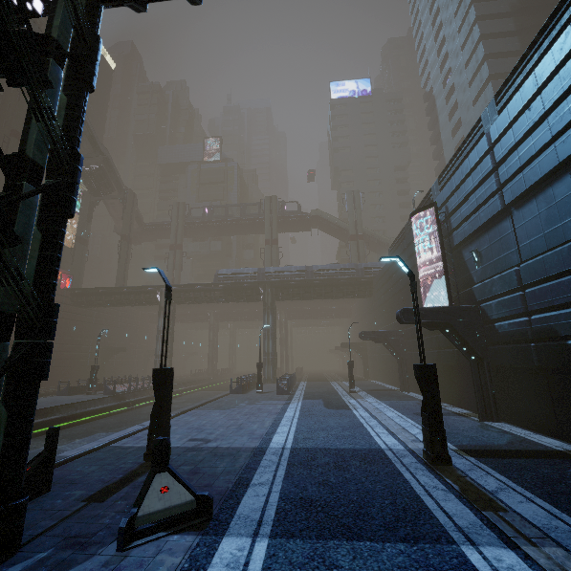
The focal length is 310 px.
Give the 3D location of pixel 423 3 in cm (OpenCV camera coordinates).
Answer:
(2411, -4954, 5355)

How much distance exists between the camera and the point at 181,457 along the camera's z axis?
881cm

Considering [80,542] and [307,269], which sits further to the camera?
[307,269]

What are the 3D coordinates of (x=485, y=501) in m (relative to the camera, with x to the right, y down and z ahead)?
(3.77, 4.08, 5.90)

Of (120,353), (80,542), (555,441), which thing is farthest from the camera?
(120,353)

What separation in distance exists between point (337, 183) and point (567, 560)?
76894mm

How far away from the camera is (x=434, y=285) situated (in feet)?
64.3

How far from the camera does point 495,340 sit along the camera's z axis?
514 inches

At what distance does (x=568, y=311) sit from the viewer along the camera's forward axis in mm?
9361

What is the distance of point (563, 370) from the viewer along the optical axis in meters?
9.91

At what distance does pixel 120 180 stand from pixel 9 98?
17.5 m

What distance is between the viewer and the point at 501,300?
1255 cm

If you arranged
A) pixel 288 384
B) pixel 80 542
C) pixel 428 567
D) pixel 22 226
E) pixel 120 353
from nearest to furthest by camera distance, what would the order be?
pixel 428 567 → pixel 80 542 → pixel 22 226 → pixel 288 384 → pixel 120 353

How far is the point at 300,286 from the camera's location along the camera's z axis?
123 feet

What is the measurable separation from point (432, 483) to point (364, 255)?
144 feet

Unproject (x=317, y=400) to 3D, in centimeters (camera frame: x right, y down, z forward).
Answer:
(211, 774, 2084)

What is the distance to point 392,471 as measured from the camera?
7.59m

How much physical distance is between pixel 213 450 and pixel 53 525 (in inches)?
185

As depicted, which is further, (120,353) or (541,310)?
(120,353)

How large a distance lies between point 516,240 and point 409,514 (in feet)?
35.6

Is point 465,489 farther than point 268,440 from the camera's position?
No

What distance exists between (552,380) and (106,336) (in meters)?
52.3

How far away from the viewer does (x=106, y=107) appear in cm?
6474
